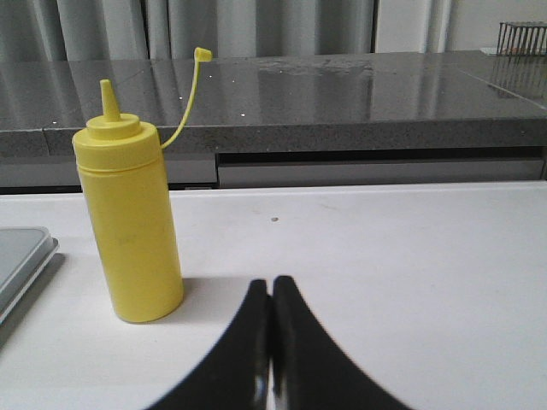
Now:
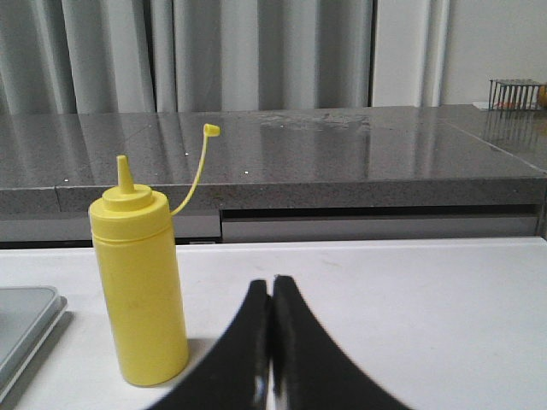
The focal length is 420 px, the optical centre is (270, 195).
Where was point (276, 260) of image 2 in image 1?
[274, 204]
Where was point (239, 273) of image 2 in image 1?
[236, 217]
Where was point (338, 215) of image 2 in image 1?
[338, 160]
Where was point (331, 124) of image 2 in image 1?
[332, 69]
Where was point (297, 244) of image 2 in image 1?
[296, 190]
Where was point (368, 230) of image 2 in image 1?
[369, 175]
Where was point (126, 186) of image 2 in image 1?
[111, 114]
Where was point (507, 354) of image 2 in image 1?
[509, 292]
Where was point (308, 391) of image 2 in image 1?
on the gripper
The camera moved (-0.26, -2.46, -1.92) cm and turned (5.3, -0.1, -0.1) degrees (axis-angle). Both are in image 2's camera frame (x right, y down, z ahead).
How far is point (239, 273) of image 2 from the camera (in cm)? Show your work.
Match in image 1: (236, 217)
Lens distortion: small
With the camera's turn undone = (236, 217) rotated by (-5.3, 0.1, 0.1) degrees = (236, 256)
Shift in y = 256 - 273 = -17 px
Pixels from centre = 256 - 195 = 61 px
Depth = (focal length * move down - pixels from centre * move ahead) / shift = (420 * (-2.46) - 61 * (-1.92)) / (-17) = (-1033.2 - (-117.12)) / (-17) = -916.08 / (-17) = 53.9 cm
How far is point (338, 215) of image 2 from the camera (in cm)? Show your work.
Match in image 1: (338, 160)
Lens distortion: small
With the camera's turn undone = (338, 160) rotated by (-5.3, 0.1, 0.1) degrees = (339, 199)
Shift in y = 199 - 215 = -16 px
Pixels from centre = 199 - 195 = 4 px
Depth = (focal length * move down - pixels from centre * move ahead) / shift = (420 * (-2.46) - 4 * (-1.92)) / (-16) = (-1033.2 - (-7.68)) / (-16) = -1025.52 / (-16) = 64.1 cm
